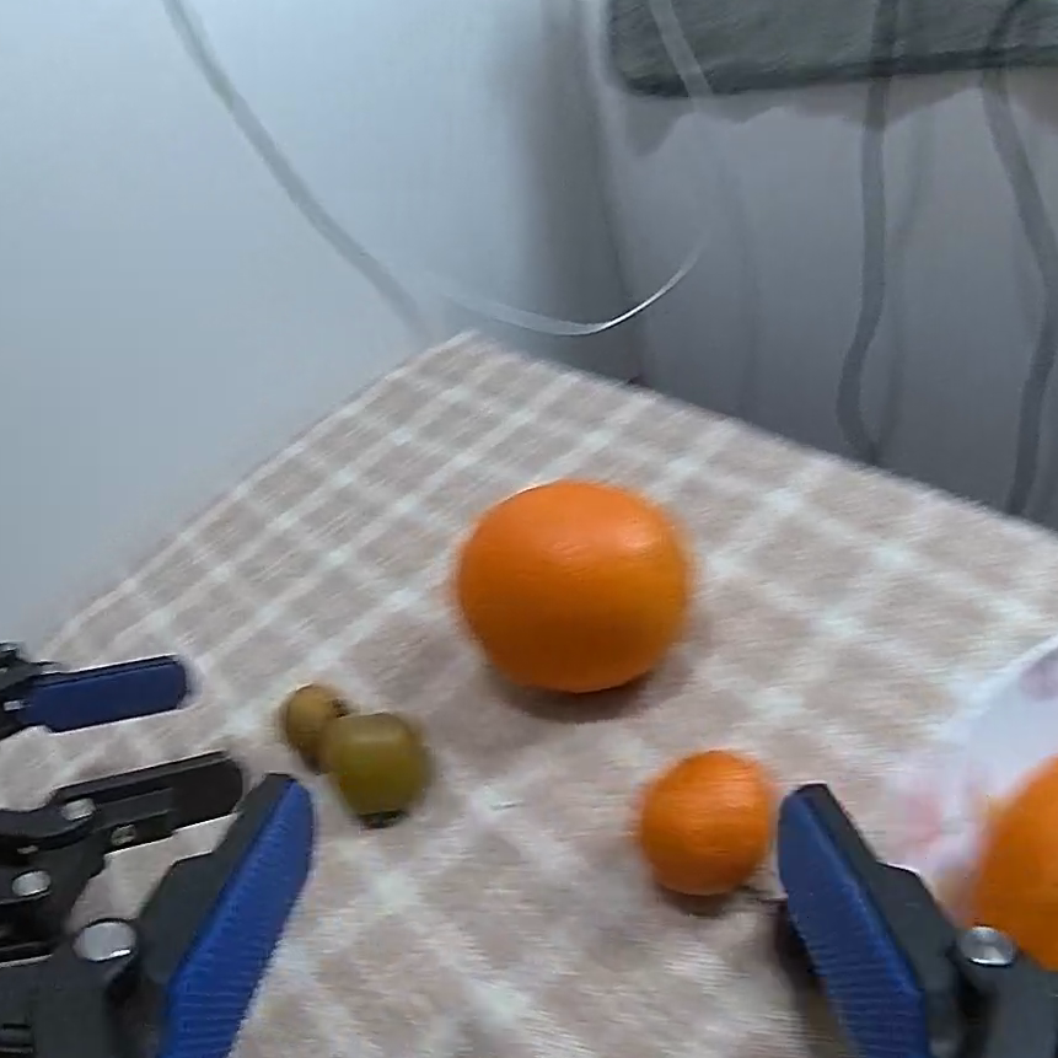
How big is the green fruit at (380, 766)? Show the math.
Physical size ≈ 3.4 cm
Edge pixels: (351, 714), (406, 812)
Size in pixels = √((406 - 351)² + (812 - 714)²) = 112 px
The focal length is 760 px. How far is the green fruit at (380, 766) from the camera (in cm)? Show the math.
Depth = focal length × physical size / size in pixels = 760 × 3.4 / 112 = 23.1 cm
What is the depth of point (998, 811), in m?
0.15
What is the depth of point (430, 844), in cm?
21.7
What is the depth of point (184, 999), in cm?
6.6
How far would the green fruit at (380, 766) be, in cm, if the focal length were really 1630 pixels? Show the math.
Depth = focal length × physical size / size in pixels = 1630 × 3.4 / 112 = 49.5 cm
